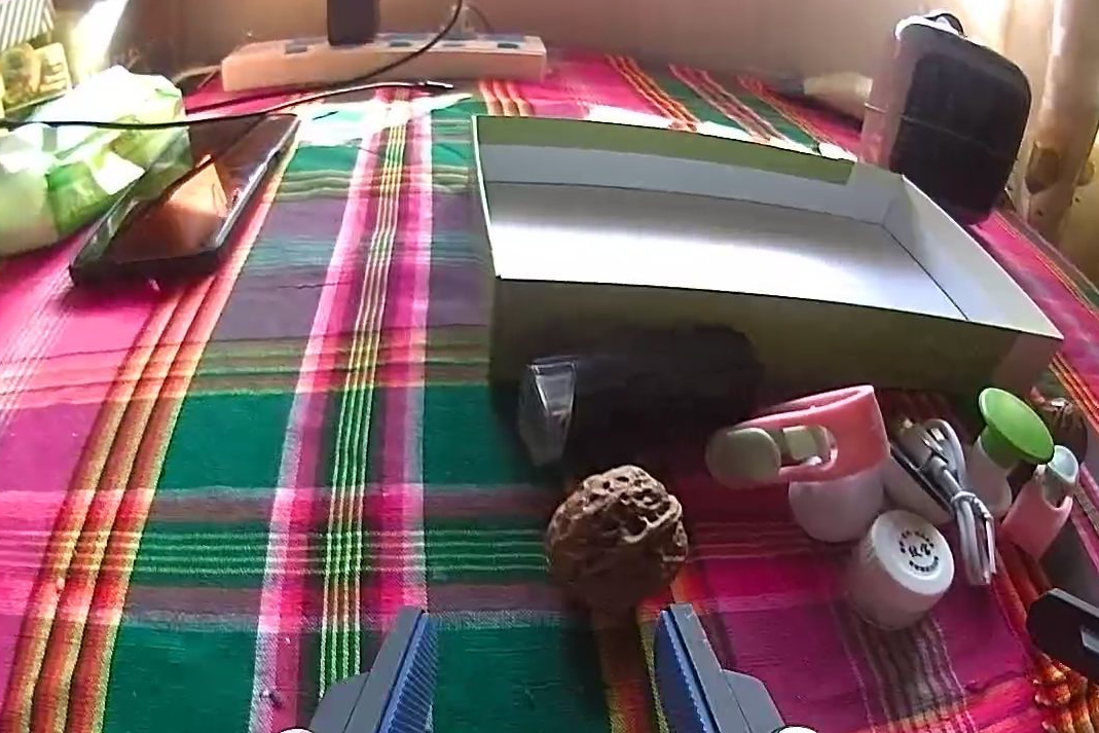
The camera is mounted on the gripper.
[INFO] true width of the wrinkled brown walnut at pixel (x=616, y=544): 3.0cm.
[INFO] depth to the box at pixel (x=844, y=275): 26.4cm.
